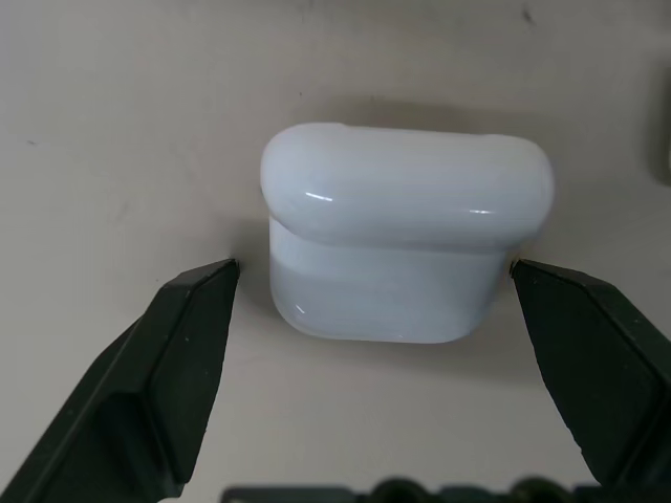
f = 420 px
<question>Is the spot at x=389, y=201 further back in the scene than the spot at x=127, y=192? Reply YES or NO.</question>
<answer>NO.</answer>
<question>Please tell me the depth of the white case at x=404, y=246 as seen from the camera.</question>
<answer>74mm.</answer>
<question>Depth estimate for the spot at x=390, y=108, please.</question>
<answer>82mm.</answer>
<question>Give me the range from the camera to the spot at x=330, y=337.</question>
<answer>92mm.</answer>
